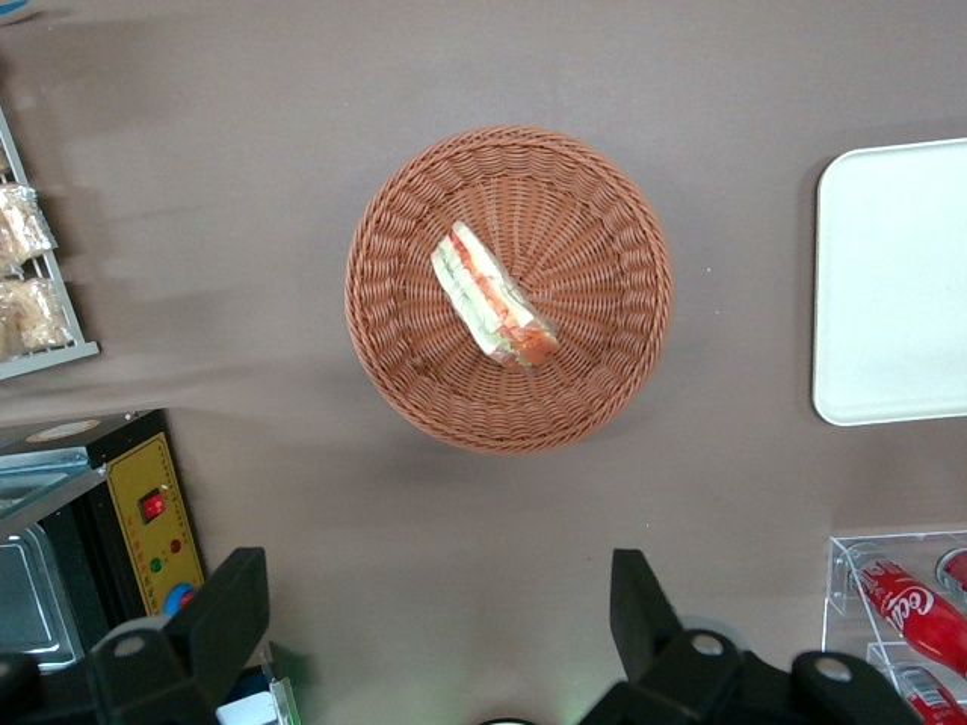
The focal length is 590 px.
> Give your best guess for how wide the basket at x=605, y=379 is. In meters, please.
0.293
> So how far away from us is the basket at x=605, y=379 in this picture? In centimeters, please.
56.2
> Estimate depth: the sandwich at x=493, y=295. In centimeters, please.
47.6
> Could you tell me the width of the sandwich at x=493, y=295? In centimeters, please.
5.3
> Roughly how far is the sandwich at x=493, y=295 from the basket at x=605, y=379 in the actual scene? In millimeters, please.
155
